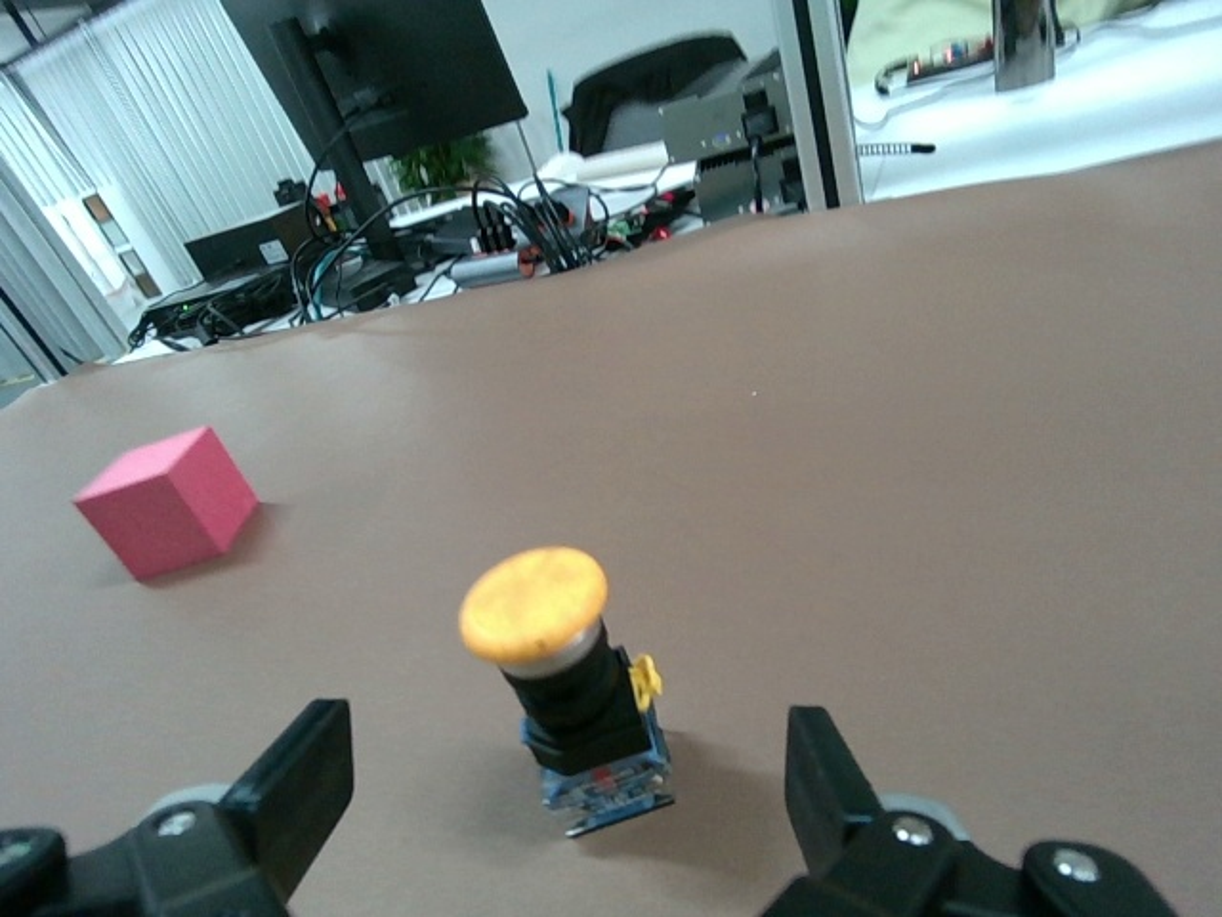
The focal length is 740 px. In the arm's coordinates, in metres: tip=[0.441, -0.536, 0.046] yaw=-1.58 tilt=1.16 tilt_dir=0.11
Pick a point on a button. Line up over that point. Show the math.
Button: at (564, 688)
Where the gripper would land: (641, 886)
Error right in the picture ≈ -0.003 m
Error up in the picture ≈ 0.020 m
Picture right, in the arm's axes = (cos(yaw), sin(yaw)) = (cos(-1.58), sin(-1.58)) = (-0.009, -1.000)
Picture up, in the arm's axes = (-sin(yaw), cos(yaw)) = (1.000, -0.009)
Move = error right × picture right + error up × picture up = -0.003 × (-0.009, -1.000) + 0.020 × (1.000, -0.009) = (0.020, 0.003) m
Goal = tip + move = (0.441, -0.536) + (0.020, 0.003) = (0.461, -0.533) m
Distance to move = √(0.020² + 0.003²) = 0.02022 m
Already lined up (within 0.02 m)? 0.02022 ≥ 0.02, so no
